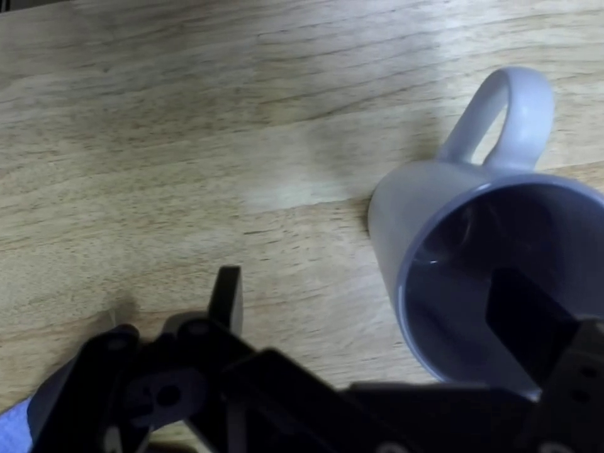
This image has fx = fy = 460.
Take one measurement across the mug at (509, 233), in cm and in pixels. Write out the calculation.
Physical span ≈ 7.4 cm
Opposite edges: (391, 301), (590, 188)
Apparent span = sqrt((590 - 391)^2 + (301 - 188)^2) = 229 px
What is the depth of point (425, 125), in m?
0.271
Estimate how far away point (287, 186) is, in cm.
28.4
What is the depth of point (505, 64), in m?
0.261
